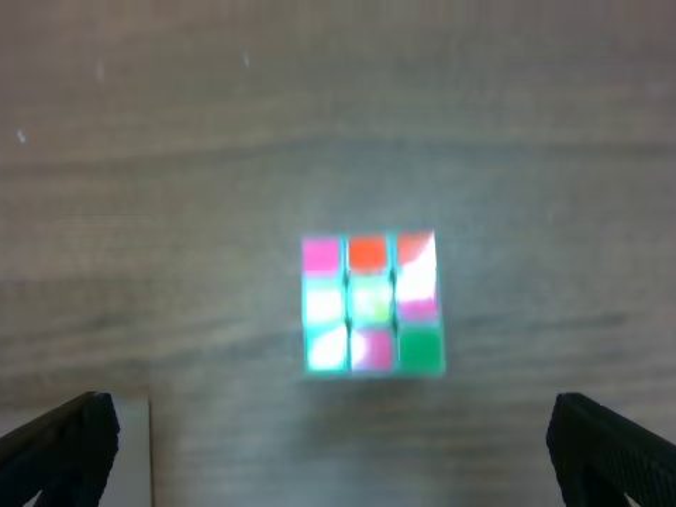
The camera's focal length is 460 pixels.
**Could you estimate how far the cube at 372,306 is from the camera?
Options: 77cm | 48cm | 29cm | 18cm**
18cm

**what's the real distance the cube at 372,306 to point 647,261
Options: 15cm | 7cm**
15cm

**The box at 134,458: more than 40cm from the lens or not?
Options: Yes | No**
No

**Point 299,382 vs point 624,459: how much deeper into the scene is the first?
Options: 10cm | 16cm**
16cm

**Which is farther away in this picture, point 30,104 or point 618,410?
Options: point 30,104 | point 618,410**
point 30,104

